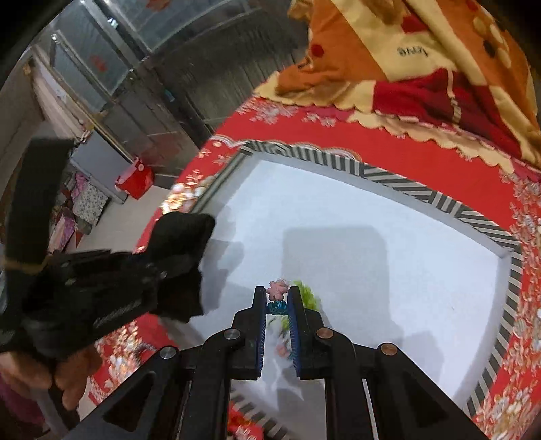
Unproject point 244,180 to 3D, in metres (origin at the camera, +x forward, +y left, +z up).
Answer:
(0.258, 0.036, 0.076)

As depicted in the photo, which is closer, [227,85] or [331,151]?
[331,151]

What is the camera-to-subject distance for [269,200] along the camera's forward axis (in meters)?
0.23

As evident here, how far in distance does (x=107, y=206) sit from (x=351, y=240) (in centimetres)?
354.4

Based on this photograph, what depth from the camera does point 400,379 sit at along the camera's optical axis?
0.147 feet

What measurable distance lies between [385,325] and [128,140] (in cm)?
233.9

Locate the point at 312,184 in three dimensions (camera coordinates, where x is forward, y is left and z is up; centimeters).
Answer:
(21.7, -4.3, 6.0)

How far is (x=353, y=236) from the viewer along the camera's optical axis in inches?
7.02

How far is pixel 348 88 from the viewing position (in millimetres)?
249

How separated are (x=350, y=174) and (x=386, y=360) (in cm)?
17.4

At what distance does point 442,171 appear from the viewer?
17.3 centimetres

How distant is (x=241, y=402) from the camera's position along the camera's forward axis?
0.403ft

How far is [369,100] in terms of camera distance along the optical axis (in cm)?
23.4

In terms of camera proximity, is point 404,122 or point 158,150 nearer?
point 404,122

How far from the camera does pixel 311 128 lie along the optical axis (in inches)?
10.66

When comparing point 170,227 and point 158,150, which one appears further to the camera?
point 158,150

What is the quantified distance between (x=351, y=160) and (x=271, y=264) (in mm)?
123

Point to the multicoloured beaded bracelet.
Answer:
(278, 298)
